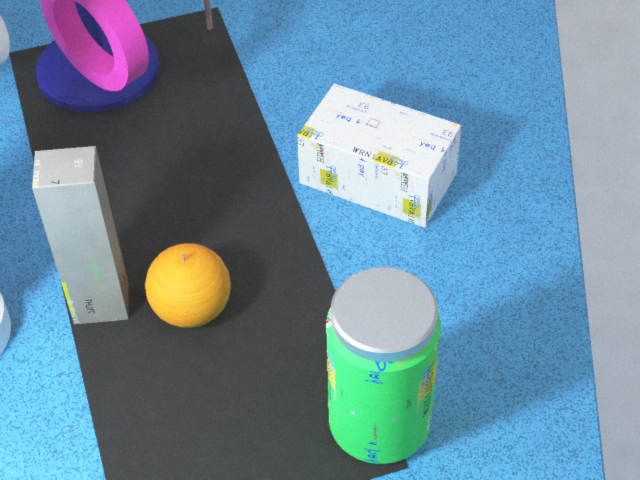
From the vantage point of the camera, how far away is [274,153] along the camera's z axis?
3.711ft

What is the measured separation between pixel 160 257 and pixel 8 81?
1.134 feet

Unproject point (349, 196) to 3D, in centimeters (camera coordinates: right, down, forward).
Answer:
(2.7, -4.0, 108.6)

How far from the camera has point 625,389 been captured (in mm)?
1833

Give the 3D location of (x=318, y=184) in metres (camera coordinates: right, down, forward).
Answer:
(-0.001, -0.052, 1.094)

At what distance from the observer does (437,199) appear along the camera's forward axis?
107.5 cm

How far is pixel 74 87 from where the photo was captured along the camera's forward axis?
1.18 metres

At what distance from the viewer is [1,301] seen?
0.98 m

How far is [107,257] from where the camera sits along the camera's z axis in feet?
3.09

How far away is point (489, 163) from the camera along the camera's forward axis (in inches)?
44.03

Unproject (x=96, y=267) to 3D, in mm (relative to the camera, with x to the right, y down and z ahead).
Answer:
(-180, 22, 950)

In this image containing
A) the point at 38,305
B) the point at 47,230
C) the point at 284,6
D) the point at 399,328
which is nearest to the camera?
the point at 399,328

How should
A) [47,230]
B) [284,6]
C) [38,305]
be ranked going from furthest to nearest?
[284,6], [38,305], [47,230]

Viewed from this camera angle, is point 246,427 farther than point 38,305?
No

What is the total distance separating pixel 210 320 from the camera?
98.3 cm

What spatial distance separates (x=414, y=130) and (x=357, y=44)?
0.21 m

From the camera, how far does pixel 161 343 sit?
991 mm

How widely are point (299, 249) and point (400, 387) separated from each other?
0.26 meters

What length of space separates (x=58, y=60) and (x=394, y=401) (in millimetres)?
568

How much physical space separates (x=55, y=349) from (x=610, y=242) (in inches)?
49.69

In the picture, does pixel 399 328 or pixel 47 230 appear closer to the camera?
pixel 399 328

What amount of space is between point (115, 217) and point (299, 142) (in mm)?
184

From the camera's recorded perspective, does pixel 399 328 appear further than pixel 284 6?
No
